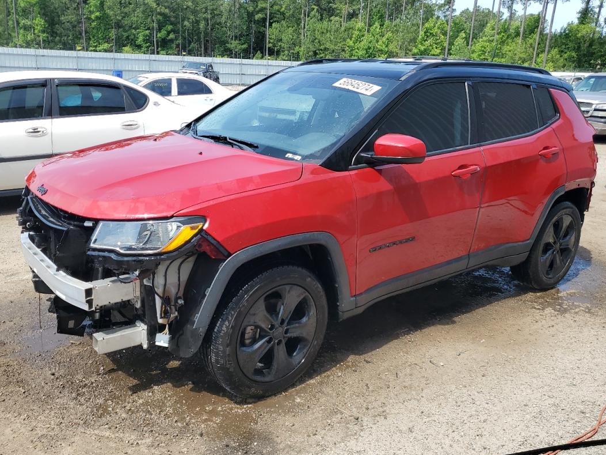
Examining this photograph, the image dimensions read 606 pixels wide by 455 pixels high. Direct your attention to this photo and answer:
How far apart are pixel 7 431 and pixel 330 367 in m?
1.81

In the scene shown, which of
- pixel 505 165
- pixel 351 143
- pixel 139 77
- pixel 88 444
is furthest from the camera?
pixel 139 77

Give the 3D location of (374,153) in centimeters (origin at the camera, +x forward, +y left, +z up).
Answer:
(338, -41, 43)

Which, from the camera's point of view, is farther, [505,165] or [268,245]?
[505,165]

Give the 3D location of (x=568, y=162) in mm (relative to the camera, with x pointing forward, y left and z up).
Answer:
(4805, -2169, 533)

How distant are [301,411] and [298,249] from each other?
0.89 m

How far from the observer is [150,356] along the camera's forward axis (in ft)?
12.1

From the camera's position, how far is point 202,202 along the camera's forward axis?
2.81 m

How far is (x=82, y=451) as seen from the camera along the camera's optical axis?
2.79 m

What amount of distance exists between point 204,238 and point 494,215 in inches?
93.3

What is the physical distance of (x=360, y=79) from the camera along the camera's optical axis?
387 cm

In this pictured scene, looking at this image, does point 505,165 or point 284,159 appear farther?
point 505,165

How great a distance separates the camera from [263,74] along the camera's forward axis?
3836 cm

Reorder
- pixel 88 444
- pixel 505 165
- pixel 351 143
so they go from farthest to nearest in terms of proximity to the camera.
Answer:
pixel 505 165, pixel 351 143, pixel 88 444

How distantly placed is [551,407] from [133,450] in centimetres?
229

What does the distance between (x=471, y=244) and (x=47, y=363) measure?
291 cm

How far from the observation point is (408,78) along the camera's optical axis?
3.76 meters

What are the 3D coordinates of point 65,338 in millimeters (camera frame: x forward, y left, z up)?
(3908, 1587, -743)

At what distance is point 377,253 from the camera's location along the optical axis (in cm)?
352

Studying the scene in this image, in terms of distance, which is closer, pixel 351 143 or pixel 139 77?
pixel 351 143

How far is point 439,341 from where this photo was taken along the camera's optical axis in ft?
13.5

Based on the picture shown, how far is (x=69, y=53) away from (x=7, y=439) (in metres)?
35.8

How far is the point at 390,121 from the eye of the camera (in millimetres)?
3587
